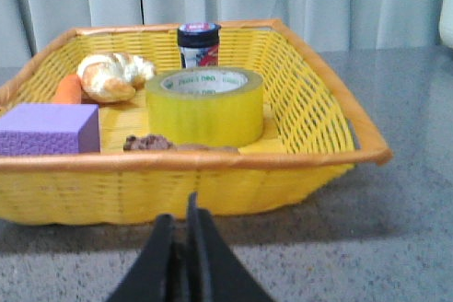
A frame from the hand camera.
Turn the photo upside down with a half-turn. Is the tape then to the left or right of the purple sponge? left
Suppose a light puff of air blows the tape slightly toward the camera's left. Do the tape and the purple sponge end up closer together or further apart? closer together
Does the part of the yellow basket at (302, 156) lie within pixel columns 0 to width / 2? no
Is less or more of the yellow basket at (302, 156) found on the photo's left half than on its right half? less
